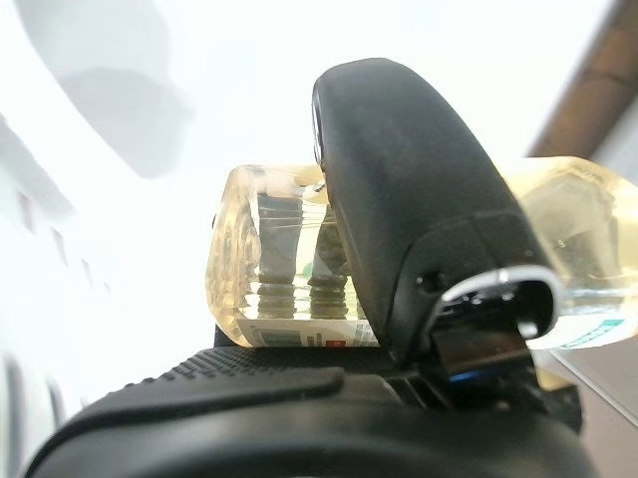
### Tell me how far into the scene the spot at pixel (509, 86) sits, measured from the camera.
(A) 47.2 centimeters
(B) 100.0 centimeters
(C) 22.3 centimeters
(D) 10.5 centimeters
C

